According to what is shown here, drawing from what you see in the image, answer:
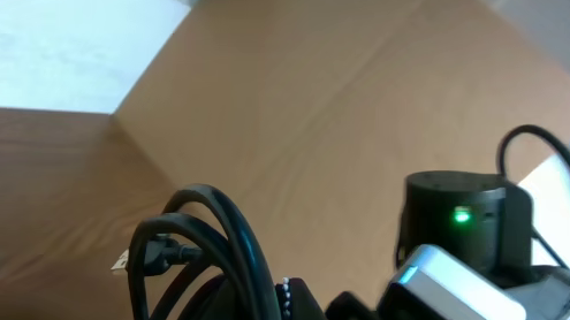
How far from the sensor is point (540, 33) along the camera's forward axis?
2925 millimetres

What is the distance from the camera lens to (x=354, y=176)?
845 mm

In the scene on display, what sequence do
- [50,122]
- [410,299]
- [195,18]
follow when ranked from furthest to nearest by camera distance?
[195,18] → [50,122] → [410,299]

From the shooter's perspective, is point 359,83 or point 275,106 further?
point 275,106

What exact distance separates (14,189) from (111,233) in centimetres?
17.0

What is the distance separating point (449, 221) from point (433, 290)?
0.085 meters

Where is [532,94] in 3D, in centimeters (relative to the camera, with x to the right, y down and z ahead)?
(48.4, -12.7, 75.3)

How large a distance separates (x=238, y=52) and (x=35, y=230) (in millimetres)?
573

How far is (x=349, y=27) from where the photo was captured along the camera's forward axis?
32.52 inches

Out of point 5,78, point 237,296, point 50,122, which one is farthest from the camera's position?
point 50,122

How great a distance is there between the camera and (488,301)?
133 millimetres

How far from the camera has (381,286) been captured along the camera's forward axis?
0.846 metres

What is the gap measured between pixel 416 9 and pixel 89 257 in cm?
77.9

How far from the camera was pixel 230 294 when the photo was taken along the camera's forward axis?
0.261 ft

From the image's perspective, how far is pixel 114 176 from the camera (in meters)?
0.796

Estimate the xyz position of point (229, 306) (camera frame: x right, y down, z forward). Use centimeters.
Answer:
(-1.1, 3.0, 7.5)

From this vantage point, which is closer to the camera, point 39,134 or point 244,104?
point 39,134

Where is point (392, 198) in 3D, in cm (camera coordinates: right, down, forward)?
(23.2, 8.5, 82.7)

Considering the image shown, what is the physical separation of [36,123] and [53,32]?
0.192 metres

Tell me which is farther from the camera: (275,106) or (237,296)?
(275,106)

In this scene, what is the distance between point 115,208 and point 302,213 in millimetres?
408

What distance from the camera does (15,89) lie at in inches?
27.21

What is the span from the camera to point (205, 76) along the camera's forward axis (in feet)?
3.034
